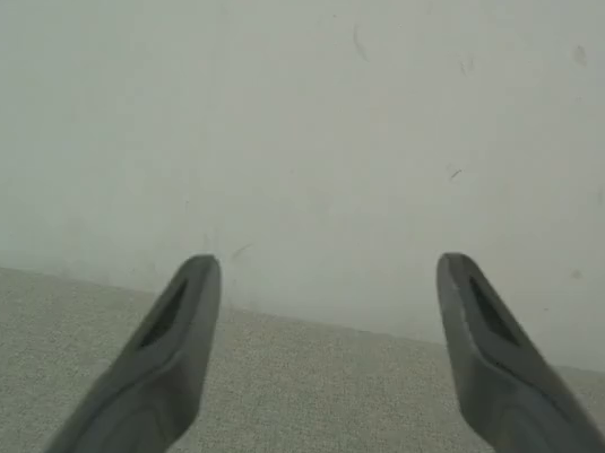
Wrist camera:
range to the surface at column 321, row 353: 43 cm
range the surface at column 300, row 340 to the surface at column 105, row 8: 35 cm
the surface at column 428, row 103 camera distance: 52 cm
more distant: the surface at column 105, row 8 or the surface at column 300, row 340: the surface at column 105, row 8
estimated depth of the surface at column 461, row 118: 52 cm
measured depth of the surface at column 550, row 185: 54 cm
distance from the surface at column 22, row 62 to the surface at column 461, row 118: 43 cm
